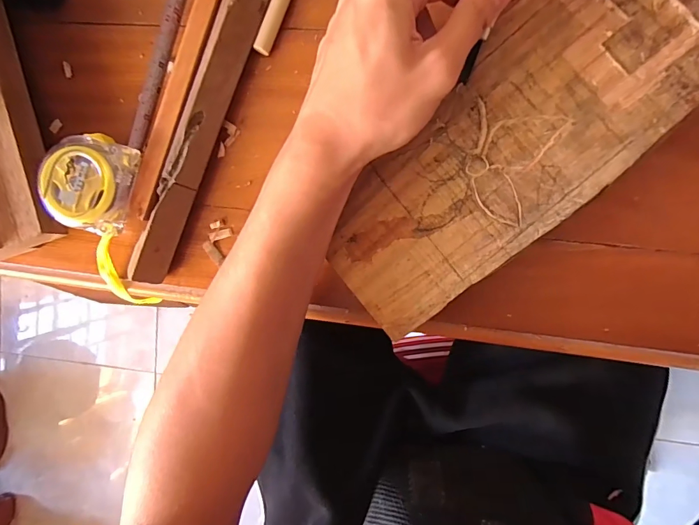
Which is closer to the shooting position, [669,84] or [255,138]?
[669,84]

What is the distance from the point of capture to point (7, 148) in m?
0.292

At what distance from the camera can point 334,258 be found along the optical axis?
0.262m

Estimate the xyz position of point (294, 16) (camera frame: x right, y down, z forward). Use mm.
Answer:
(-41, -179, 296)

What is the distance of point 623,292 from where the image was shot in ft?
0.908

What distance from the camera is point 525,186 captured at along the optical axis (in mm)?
244

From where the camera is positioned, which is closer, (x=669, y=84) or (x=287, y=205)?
(x=287, y=205)

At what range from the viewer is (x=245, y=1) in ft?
0.907

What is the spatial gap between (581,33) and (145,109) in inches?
11.36

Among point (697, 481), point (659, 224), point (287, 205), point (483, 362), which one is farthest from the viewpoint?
point (697, 481)

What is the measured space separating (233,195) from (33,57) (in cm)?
20.0

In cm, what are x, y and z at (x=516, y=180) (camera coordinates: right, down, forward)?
(9.8, -4.8, 24.4)

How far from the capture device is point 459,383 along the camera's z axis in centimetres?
39.9

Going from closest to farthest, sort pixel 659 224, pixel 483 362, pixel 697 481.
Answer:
pixel 659 224 < pixel 483 362 < pixel 697 481

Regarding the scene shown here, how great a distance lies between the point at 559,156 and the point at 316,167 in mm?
143

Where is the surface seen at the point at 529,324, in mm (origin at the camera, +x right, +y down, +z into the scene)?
(125, 43, 288)

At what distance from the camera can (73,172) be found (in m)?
0.286

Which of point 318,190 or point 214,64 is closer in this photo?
point 318,190

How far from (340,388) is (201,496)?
17.6 cm

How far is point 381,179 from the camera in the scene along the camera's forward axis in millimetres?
254

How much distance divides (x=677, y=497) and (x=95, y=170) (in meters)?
1.275

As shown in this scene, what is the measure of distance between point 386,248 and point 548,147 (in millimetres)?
110

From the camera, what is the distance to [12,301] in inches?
49.68
